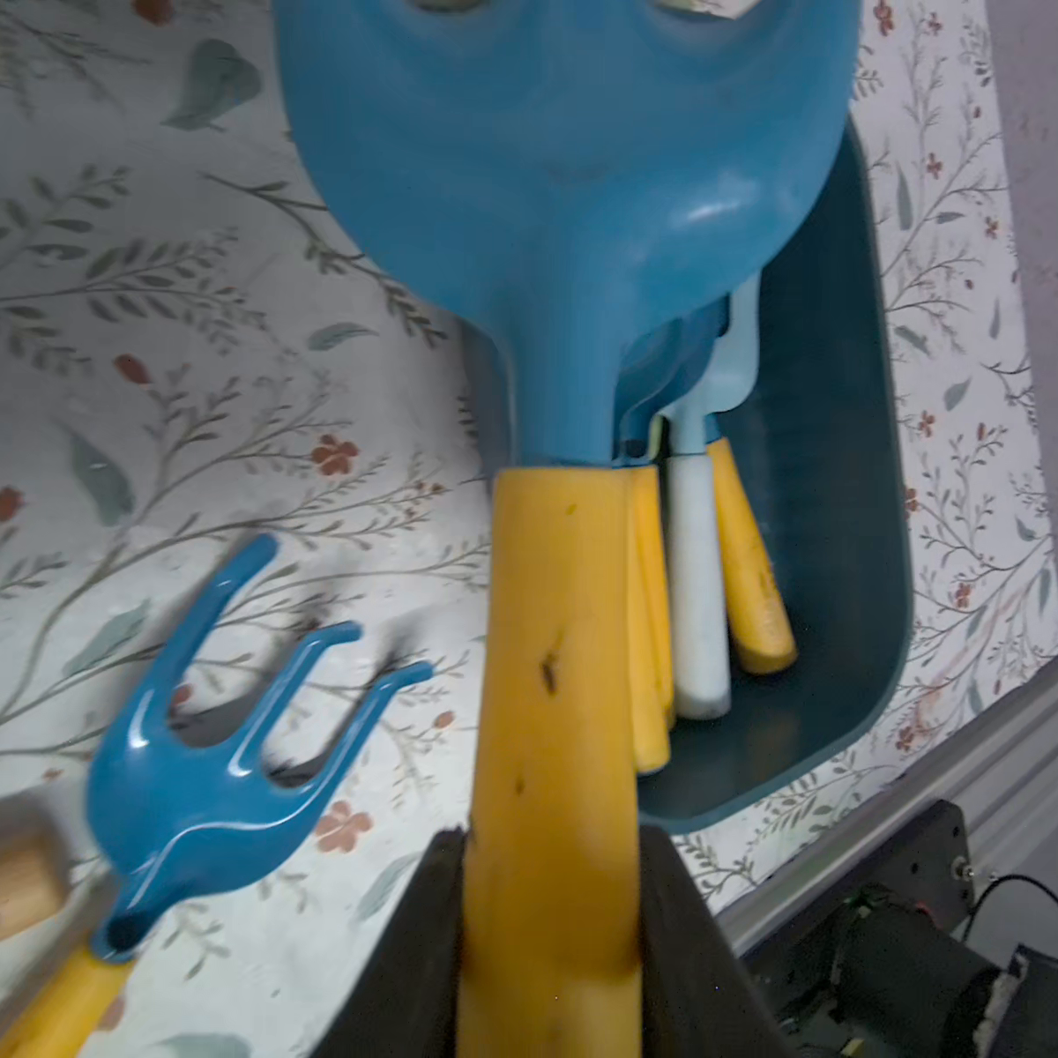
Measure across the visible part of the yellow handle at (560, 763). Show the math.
Real span ≈ 1.9 cm
Edges: (476, 763), (633, 763)
Span in pixels = 633 − 476 = 157 px
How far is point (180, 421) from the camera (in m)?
0.182
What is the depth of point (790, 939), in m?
0.293
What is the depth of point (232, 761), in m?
0.187
